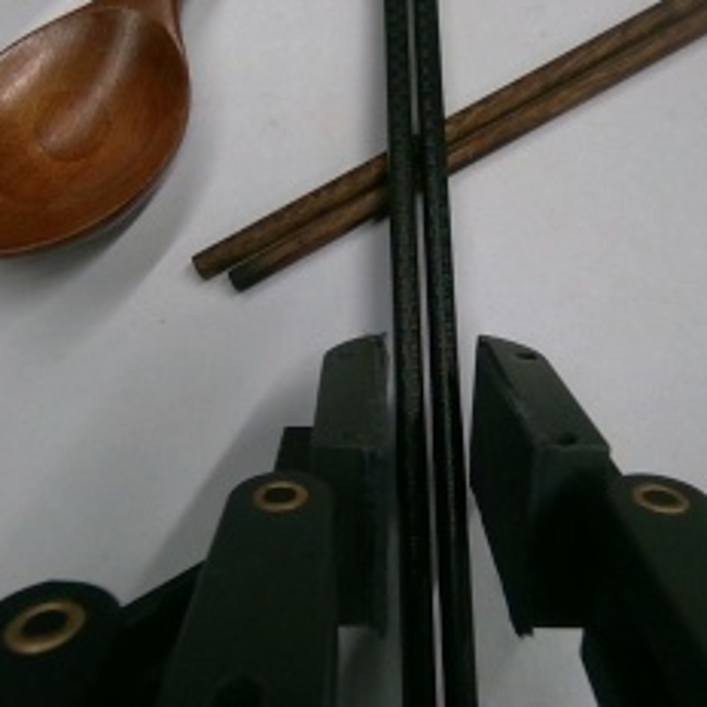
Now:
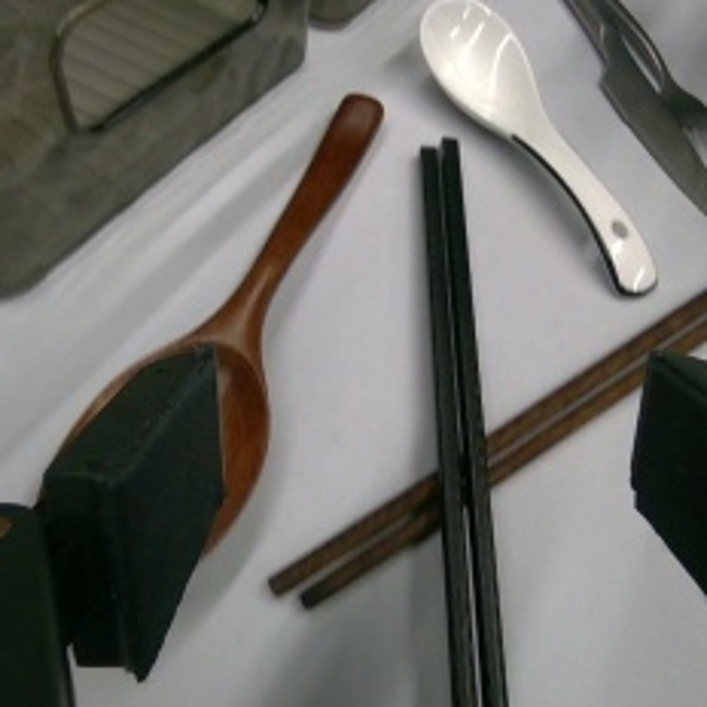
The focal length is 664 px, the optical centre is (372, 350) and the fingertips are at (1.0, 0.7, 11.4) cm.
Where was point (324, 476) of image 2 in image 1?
[260, 162]
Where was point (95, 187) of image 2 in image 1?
out of view
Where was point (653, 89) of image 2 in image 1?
out of view
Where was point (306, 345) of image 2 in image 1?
[240, 28]
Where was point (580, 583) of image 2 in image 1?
[552, 269]
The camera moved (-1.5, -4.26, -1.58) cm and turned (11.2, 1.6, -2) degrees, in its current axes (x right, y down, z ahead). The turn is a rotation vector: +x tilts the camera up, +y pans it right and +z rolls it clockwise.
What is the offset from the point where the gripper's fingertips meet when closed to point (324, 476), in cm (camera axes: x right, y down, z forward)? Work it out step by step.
In image 1: (260, 162)
Lens distortion: small
Without the rotation = (260, 162) rotated by (-11.2, -1.6, 2) degrees = (249, 292)
Disparity in y = 292 − 476 = -184 px
Pixels from centre = 292 − 350 = -58 px
Depth = (focal length × move down − pixels from centre × move ahead) / disparity = (664 × (-4.26) − (-58) × (-1.58)) / (-184) = (-2828.64 − 91.64) / (-184) = -2920.28 / (-184) = 15.9 cm
Right of the camera = (x − centre x) × depth / focal length = (324 − 372) × 15.9 / 664 = -1.1 cm
Down from the camera = (y − centre y) × depth / focal length = (476 − 350) × 15.9 / 664 = 3.0 cm
Offset = (right, down, depth) − fingertips = (-1.1, 3.0, 15.9) − (1.0, 0.7, 11.4) = (-2.1, 2.3, 4.5) cm
Would the fingertips close on that exact spot? no
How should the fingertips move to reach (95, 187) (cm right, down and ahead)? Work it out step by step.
In image 1: out of view, so can't triangulate
Depth by eye ≈ 17.8 cm
Right of the camera = (x − centre x) × depth / focal length = (95 − 372) × 17.8 / 664 = -7.4 cm
Down from the camera = (y − centre y) × depth / focal length = (187 − 350) × 17.8 / 664 = -4.4 cm
Offset = (right, down, depth) − fingertips = (-7.4, -4.4, 17.8) − (1.0, 0.7, 11.4) = (-8.4, -5.1, 6.4) cm
Would the fingertips close on that exact spot? no
